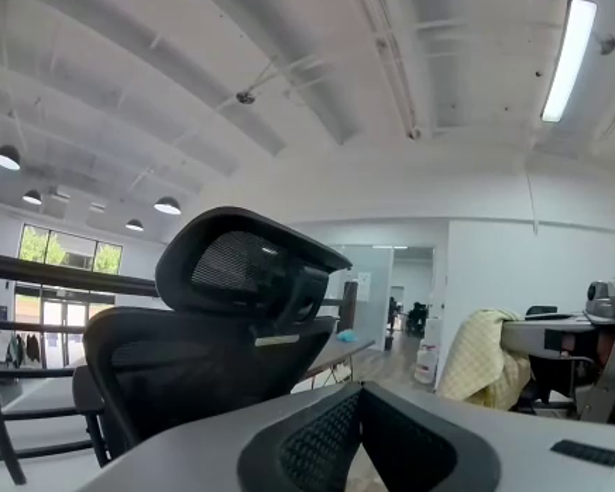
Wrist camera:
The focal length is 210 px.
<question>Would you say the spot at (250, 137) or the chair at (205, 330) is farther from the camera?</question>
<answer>spot at (250, 137)</answer>
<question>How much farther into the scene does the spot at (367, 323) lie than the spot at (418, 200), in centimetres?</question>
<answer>143</answer>
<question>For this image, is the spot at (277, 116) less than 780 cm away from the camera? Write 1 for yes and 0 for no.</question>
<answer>1</answer>
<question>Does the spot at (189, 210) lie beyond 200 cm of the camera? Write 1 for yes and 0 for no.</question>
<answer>1</answer>
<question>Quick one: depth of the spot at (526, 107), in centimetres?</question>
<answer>145</answer>
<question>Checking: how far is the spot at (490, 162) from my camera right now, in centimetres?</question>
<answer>195</answer>
